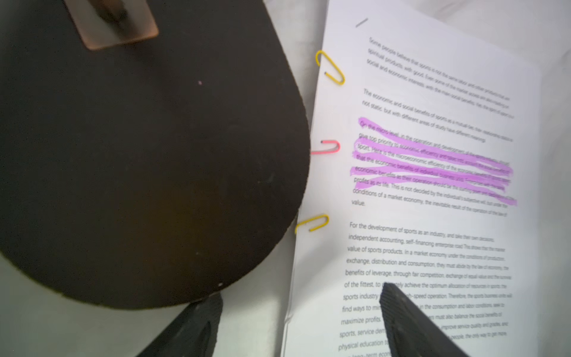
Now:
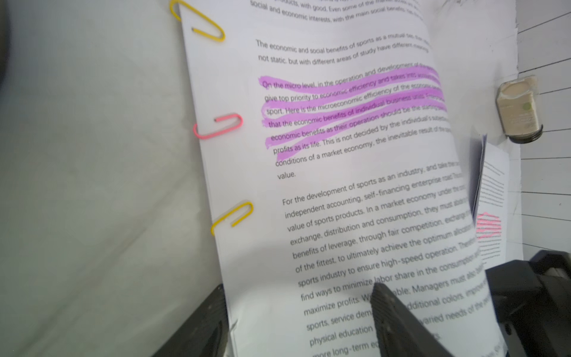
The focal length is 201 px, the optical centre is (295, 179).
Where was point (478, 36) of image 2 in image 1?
out of view
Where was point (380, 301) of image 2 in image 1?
on the gripper
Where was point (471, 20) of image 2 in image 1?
out of view
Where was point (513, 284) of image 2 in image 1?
out of view
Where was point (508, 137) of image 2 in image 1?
out of view
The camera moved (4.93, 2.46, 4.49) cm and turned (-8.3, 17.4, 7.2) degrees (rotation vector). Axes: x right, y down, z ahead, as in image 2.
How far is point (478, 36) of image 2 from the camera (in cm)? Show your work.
Match in image 1: out of view, so can't triangulate
Depth: about 28.3 cm
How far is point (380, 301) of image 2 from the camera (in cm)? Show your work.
Match in image 1: it moves with the camera, so can't triangulate
Depth: about 8.3 cm
